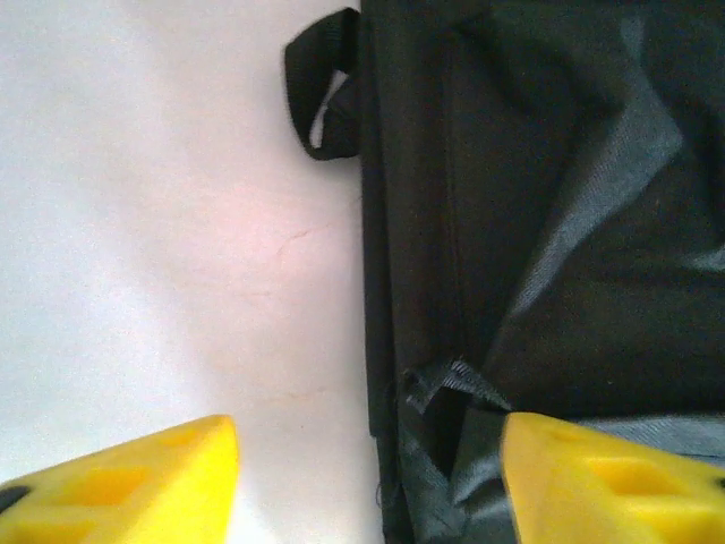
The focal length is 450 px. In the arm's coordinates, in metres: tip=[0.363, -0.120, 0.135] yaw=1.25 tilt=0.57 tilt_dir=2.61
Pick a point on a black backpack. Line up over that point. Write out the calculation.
Black backpack: pixel (537, 141)
Where the gripper would land: (338, 367)
Offset right in the picture ≈ 0.066 m
Offset up in the picture ≈ 0.085 m
Picture right, in the arm's axes = (cos(yaw), sin(yaw)) = (cos(1.25), sin(1.25)) = (0.315, 0.949)
Picture up, in the arm's axes = (-sin(yaw), cos(yaw)) = (-0.949, 0.315)
Move = offset right · picture right + offset up · picture up = 0.066 · (0.315, 0.949) + 0.085 · (-0.949, 0.315) = (-0.060, 0.089) m
New position = tip + move = (0.363, -0.120) + (-0.060, 0.089) = (0.303, -0.031) m
Length of the move = √((-0.060)² + 0.089²) = 0.107 m
Lined up already (within 0.02 m)? 0.107 ≥ 0.02, so no
